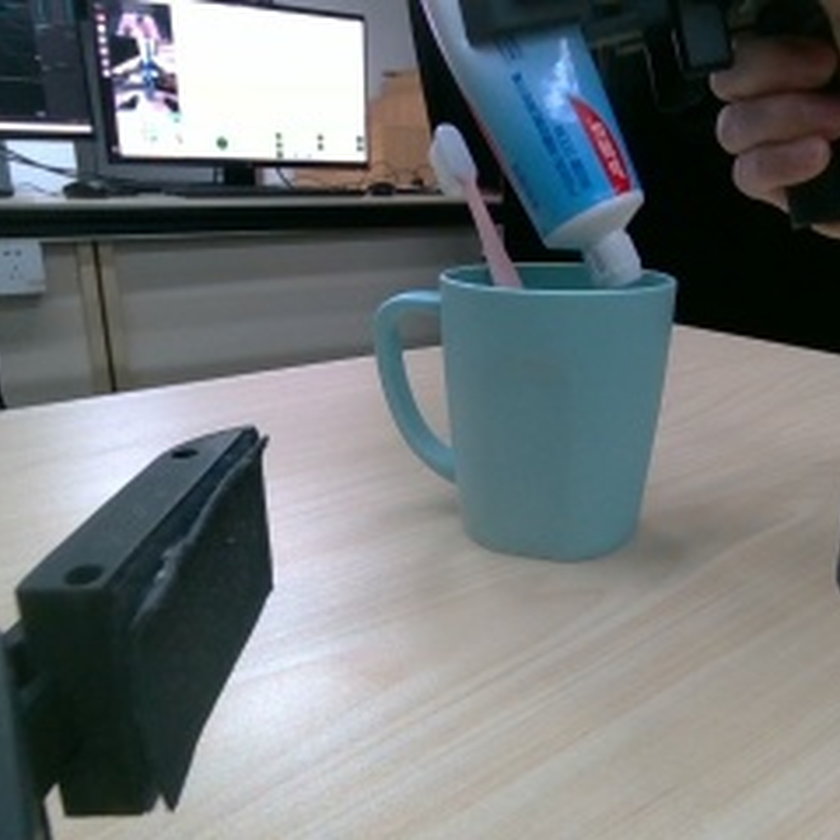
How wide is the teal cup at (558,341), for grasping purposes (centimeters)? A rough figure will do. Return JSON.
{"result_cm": 11}

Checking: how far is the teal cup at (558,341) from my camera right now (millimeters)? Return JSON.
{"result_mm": 249}

